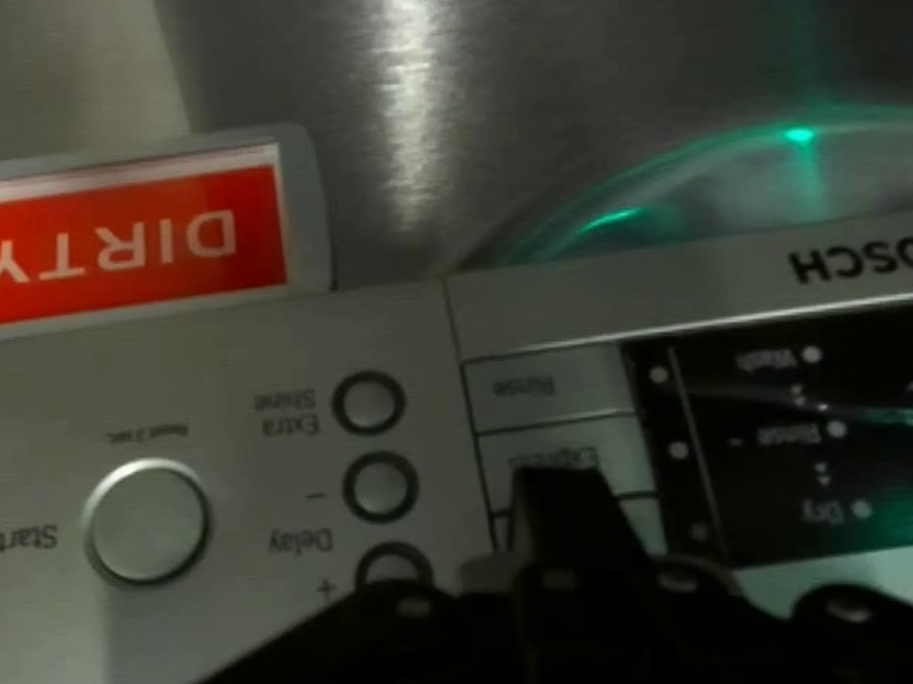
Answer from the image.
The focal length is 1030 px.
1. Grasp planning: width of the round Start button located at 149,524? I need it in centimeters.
around 2.3cm
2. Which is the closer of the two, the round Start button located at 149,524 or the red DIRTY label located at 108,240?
the round Start button
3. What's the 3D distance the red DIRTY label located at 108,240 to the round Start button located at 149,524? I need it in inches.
around 2.8in
